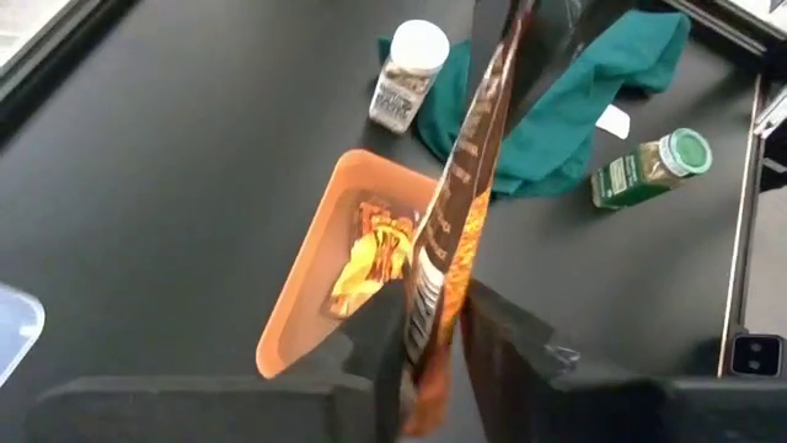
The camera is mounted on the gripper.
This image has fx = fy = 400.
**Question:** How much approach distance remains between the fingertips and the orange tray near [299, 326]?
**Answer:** 0.182 m

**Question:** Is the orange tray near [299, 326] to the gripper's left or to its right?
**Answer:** left

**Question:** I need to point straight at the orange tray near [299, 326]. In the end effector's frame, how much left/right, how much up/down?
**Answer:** left 0.091 m / down 0.135 m

